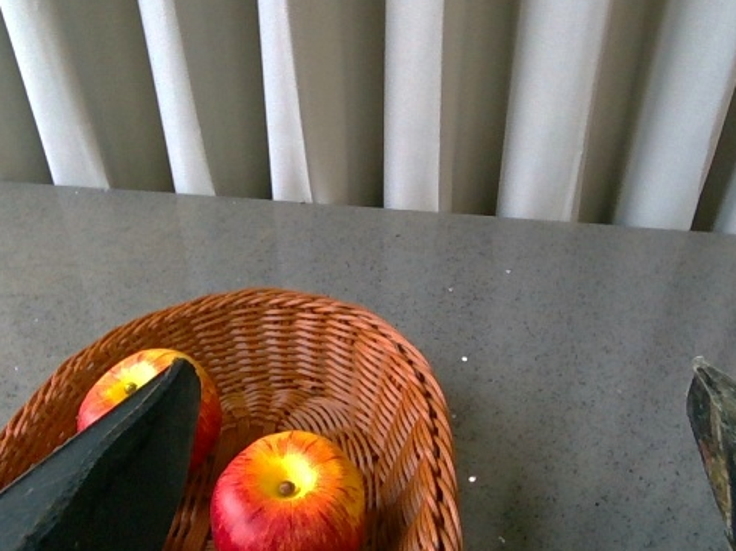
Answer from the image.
[request] Distance from the spot at (x=82, y=467) to the spot at (x=395, y=83) in millimeters? Format: JSON
[reply] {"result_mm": 563}
[request] Which object has the greater depth, the spot at (x=395, y=83) or the spot at (x=77, y=415)? Format: JSON
[reply] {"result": "spot at (x=395, y=83)"}
[request] Which is the more distant of the spot at (x=327, y=263) and the spot at (x=289, y=195)? Format: JSON
[reply] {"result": "spot at (x=289, y=195)"}
[request] How far off is the spot at (x=77, y=415) from the spot at (x=327, y=263) in millimeters? Format: JSON
[reply] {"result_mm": 282}
[request] Measure how far the spot at (x=505, y=299) and the spot at (x=289, y=195) are from each other. Answer in millimeters. Format: JSON
[reply] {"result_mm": 292}
